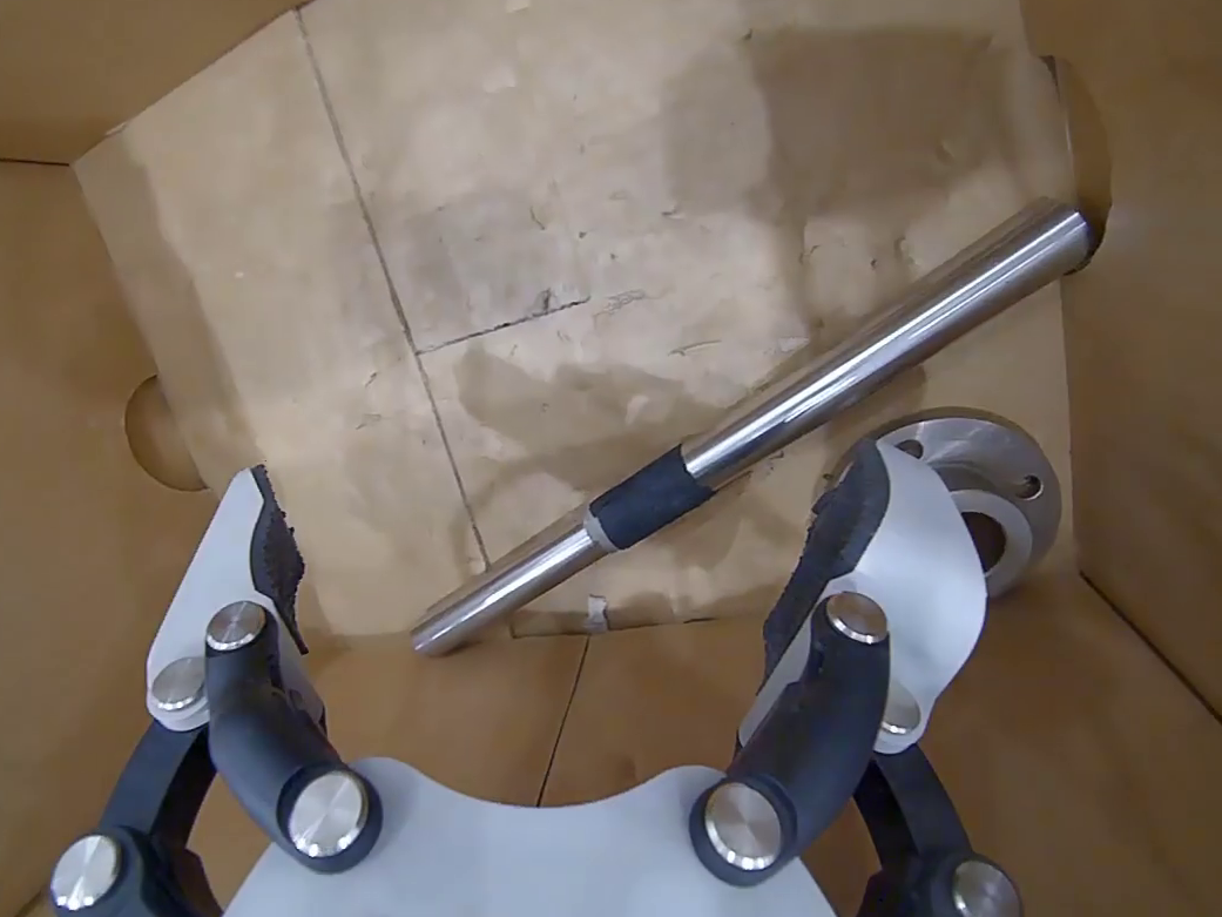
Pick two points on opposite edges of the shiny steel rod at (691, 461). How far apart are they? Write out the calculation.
Physical span ≈ 23.2 cm
Endpoints: (411, 637), (1082, 218)
Span in the image = √((1082 - 411)² + (637 - 218)²) = 791 px
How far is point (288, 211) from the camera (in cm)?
18.4
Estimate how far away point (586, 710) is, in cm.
16.5
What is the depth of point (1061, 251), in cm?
11.3
